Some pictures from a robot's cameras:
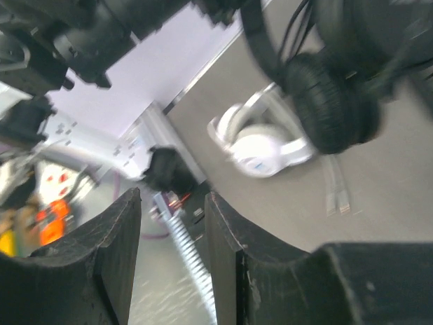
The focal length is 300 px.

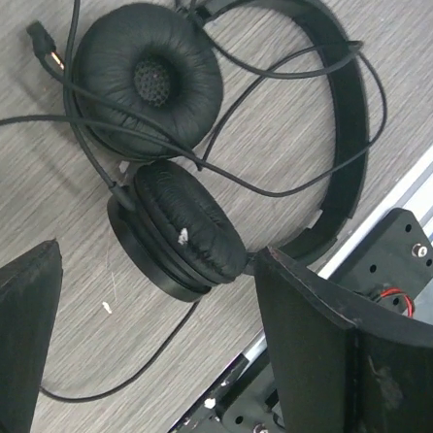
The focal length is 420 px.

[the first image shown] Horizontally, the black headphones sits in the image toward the right.
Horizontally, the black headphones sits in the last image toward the left.
